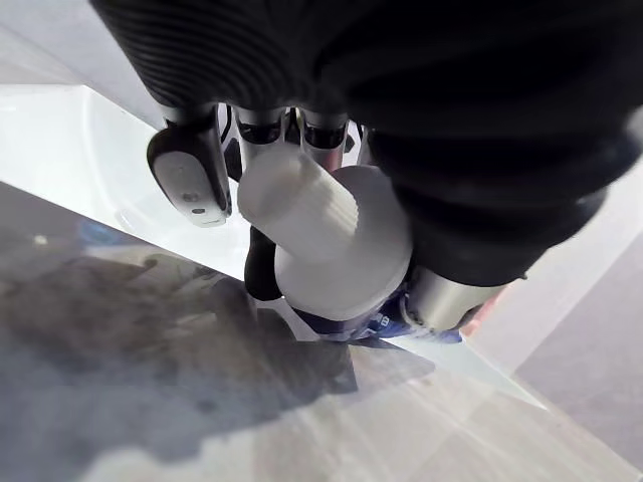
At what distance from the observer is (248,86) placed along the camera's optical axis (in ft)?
0.231

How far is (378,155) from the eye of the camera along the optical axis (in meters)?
0.068

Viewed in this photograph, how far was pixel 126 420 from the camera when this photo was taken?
0.348ft

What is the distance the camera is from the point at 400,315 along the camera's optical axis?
0.378 feet

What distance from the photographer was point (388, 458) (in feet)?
0.361

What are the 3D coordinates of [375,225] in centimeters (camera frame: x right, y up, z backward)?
(1.3, 0.7, -8.7)

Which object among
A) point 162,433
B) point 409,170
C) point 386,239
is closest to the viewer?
point 409,170

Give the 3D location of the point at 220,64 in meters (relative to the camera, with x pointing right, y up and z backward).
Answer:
(-0.023, 0.039, -0.064)

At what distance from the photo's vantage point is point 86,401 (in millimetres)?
105

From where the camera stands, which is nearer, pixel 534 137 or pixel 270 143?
pixel 534 137

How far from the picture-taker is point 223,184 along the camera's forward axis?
0.395 feet

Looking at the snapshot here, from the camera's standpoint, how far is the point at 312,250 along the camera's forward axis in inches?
3.48

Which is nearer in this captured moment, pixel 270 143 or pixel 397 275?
pixel 397 275

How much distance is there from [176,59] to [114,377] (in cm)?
11.6

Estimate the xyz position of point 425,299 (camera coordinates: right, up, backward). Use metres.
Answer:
(0.032, -0.017, -0.101)

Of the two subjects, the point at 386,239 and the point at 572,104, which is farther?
the point at 386,239

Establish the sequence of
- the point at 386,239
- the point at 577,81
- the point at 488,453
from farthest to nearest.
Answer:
the point at 488,453
the point at 386,239
the point at 577,81

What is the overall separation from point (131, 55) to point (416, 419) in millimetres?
164

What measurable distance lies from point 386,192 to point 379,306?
36 mm

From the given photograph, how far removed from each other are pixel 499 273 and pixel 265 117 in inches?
3.47

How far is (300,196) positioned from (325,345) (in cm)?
9.1

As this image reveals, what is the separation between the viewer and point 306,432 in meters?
0.102
